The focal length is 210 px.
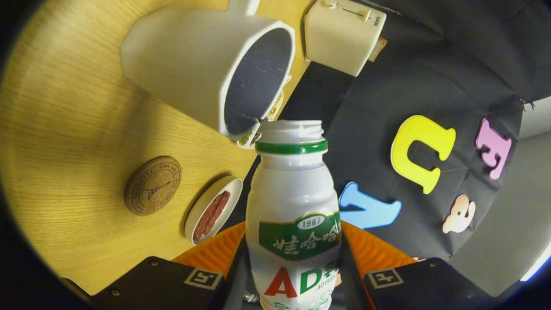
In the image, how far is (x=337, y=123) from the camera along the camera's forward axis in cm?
66.7

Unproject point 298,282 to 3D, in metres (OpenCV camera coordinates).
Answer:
(0.011, 0.085, 0.096)

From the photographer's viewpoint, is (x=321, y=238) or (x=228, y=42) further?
(x=321, y=238)

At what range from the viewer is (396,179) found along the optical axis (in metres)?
0.649

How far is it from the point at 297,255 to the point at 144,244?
0.283 metres

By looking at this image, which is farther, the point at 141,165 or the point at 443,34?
the point at 443,34

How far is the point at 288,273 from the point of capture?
0.096 meters

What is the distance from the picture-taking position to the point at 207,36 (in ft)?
0.229

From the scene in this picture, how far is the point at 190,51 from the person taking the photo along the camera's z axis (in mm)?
72

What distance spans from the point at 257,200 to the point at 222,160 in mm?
317

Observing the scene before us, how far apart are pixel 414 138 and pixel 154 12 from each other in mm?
794

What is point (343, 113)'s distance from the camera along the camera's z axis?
2.163 feet

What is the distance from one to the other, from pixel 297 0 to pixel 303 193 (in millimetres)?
367

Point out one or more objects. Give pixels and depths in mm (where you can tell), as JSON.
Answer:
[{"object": "coaster", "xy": [152, 185], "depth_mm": 205}, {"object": "wooden table", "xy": [72, 115]}, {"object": "bottle", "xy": [293, 222], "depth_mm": 92}, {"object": "white cup", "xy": [207, 65]}]

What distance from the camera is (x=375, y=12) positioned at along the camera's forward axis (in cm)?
27.3

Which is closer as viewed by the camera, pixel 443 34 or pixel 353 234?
pixel 353 234

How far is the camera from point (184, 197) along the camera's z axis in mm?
320

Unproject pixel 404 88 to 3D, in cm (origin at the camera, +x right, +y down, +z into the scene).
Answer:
(46.5, -27.1, 60.2)
